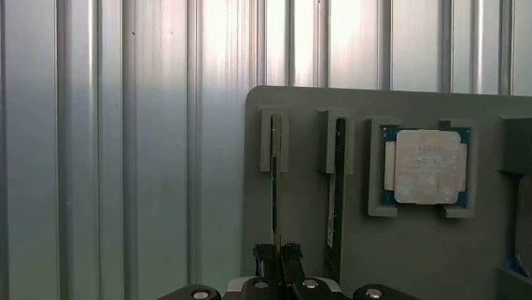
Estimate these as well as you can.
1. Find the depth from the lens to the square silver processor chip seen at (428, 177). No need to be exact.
21 cm
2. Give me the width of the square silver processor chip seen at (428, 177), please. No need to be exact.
4 cm
